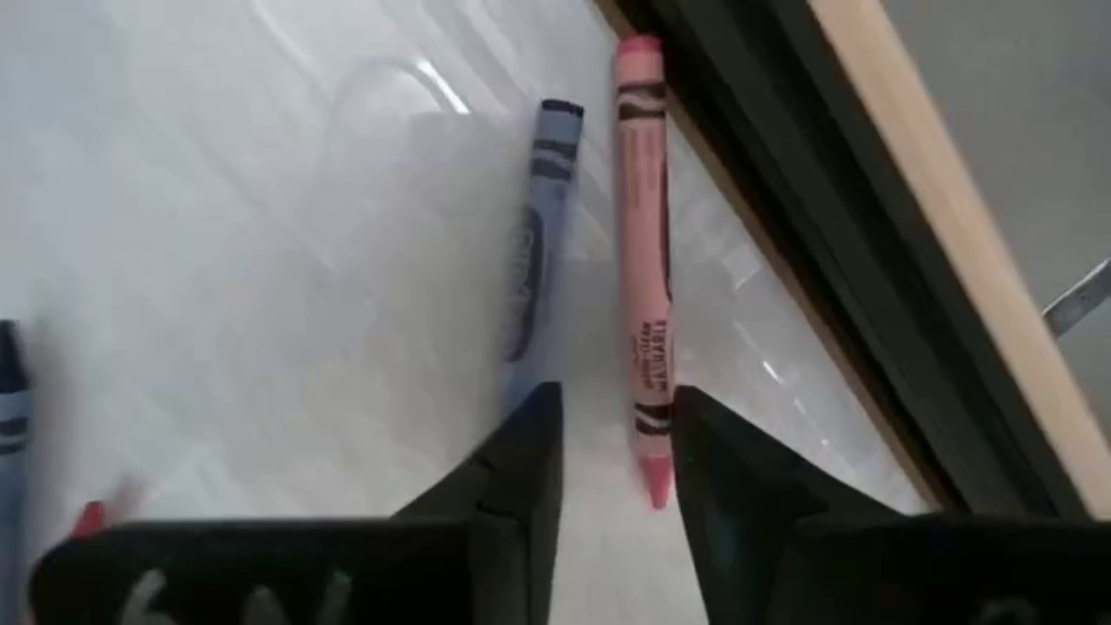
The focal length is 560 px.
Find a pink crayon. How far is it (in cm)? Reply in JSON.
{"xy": [643, 330], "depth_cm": 10.2}
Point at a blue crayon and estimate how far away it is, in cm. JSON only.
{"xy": [528, 261], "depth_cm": 9.7}
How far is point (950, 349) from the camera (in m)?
0.10
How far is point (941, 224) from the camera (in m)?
0.10
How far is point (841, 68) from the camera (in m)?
0.09
